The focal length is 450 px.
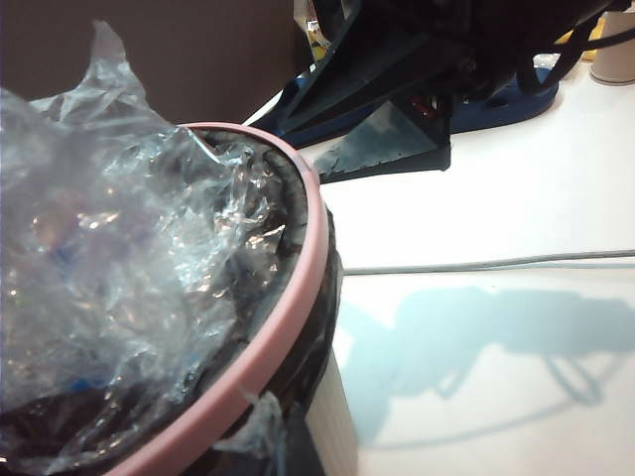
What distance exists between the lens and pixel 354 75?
0.203 m

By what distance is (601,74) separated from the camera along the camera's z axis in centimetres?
68.8

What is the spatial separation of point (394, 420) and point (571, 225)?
0.295 metres

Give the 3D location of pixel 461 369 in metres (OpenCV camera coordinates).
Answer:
(0.124, 0.119, 0.412)

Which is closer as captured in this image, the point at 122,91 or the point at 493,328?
the point at 122,91

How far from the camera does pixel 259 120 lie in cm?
75.4

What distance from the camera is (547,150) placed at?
607 millimetres

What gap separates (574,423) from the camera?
35.7 centimetres

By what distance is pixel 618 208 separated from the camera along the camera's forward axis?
504mm

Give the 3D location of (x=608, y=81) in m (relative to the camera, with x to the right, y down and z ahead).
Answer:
(0.428, -0.239, 0.684)

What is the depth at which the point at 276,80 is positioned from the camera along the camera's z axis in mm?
852

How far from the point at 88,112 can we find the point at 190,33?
56.3cm

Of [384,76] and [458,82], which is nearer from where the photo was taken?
[384,76]

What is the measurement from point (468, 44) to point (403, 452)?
311 mm

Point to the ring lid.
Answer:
(297, 298)

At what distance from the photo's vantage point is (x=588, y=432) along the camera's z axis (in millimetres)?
350

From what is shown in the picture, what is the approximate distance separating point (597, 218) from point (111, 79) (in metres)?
0.501

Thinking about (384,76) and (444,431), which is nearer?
(384,76)
